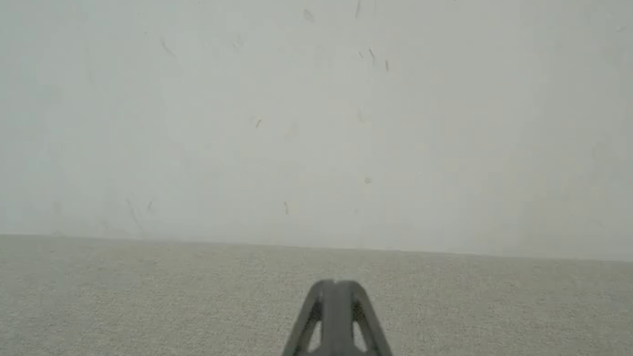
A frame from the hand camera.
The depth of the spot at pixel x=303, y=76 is 62 cm.
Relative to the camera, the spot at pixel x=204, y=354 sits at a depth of 32 cm.
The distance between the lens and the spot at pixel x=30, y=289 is 44 cm.
